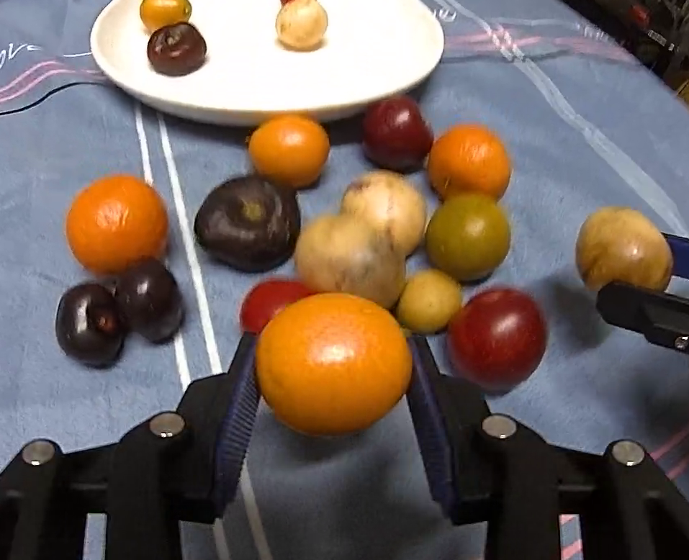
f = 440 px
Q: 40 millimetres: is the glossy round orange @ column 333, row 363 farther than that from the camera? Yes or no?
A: yes
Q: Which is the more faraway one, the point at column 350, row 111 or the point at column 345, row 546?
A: the point at column 350, row 111
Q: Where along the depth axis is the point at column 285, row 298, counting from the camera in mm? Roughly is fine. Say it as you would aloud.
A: one hundred fifty-nine millimetres
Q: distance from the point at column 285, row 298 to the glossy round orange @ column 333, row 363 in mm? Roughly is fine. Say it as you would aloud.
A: sixty-two millimetres
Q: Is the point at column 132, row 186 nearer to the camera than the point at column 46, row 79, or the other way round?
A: the point at column 132, row 186
